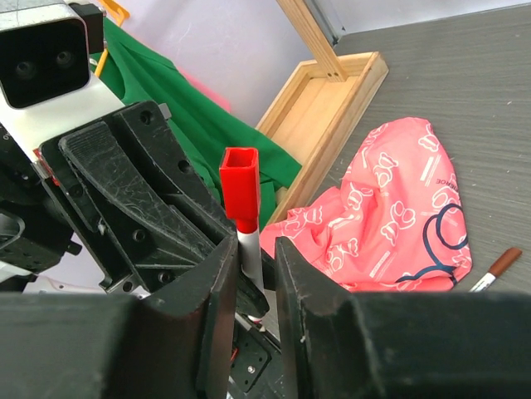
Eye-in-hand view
After exchanging the two side halves of this picture, would the right half contain the part of the green garment @ 137,74?
Answer: yes
Someone sees this photo directly on a screen. Which half, right or left, should they look at to find the part of the green garment @ 137,74?
Answer: left
